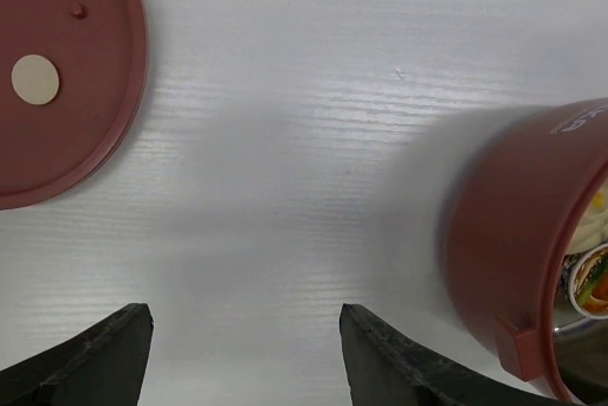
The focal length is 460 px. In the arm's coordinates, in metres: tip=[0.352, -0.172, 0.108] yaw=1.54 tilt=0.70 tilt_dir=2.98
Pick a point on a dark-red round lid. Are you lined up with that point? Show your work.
Dark-red round lid: pixel (13, 72)
Where the gripper would land if it went straight down: (231, 257)
Gap right in the image ≈ -0.095 m
Gap up in the image ≈ 0.089 m
Image right, in the arm's axes = (cos(yaw), sin(yaw)) = (cos(1.54), sin(1.54)) = (0.031, 1.000)
Image up, in the arm's axes = (-sin(yaw), cos(yaw)) = (-1.000, 0.031)
Move = gap right × image right + gap up × image up = -0.095 × (0.031, 1.000) + 0.089 × (-1.000, 0.031) = (-0.092, -0.092) m
Goal = tip + move = (0.352, -0.172) + (-0.092, -0.092) = (0.260, -0.264) m
Distance to move = √((-0.092)² + (-0.092)²) = 0.130 m
Lined up (within 0.02 m)? 0.130 ≥ 0.02, so no
